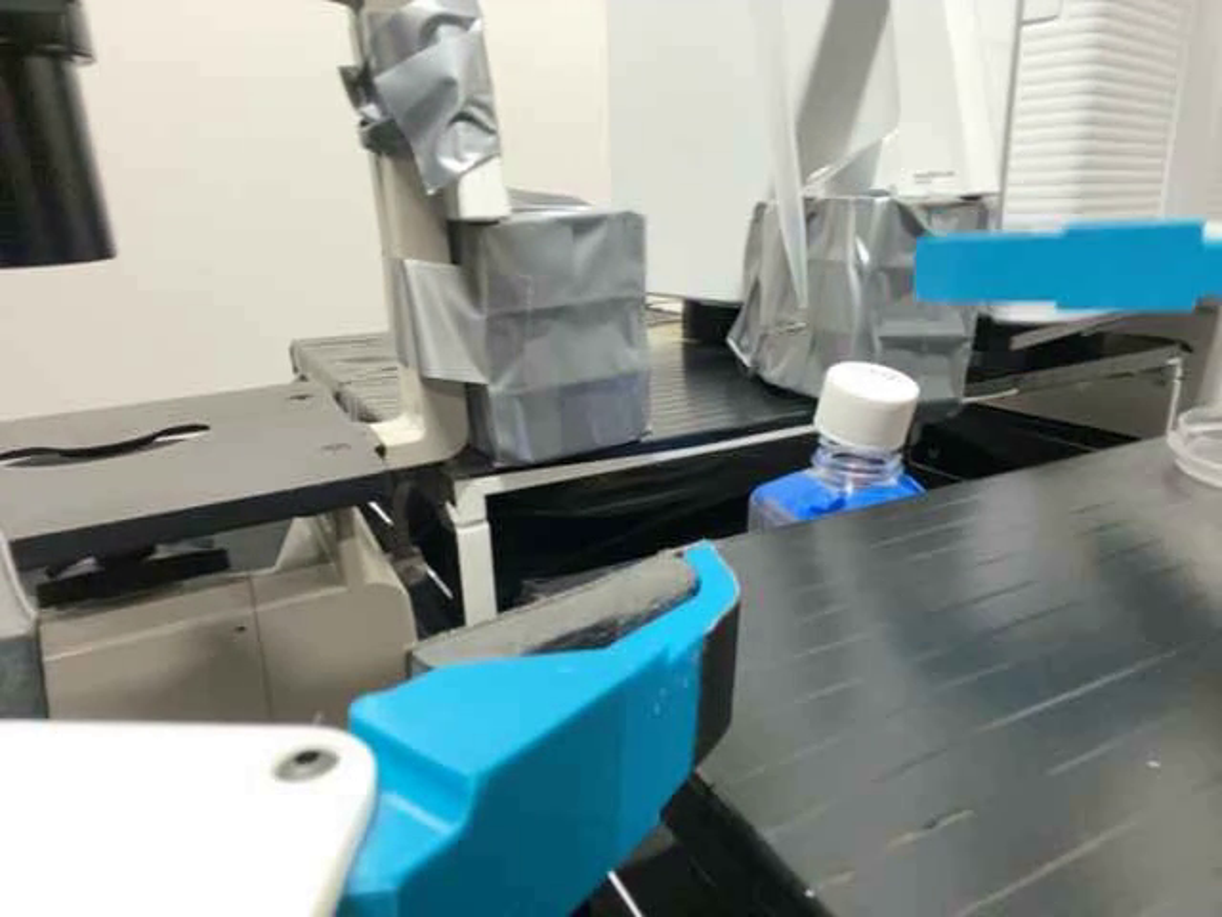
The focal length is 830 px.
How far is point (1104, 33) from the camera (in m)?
0.44
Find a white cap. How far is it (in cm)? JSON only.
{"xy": [867, 400], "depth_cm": 35.5}
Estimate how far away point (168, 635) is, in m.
0.33
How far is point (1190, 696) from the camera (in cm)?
20.4
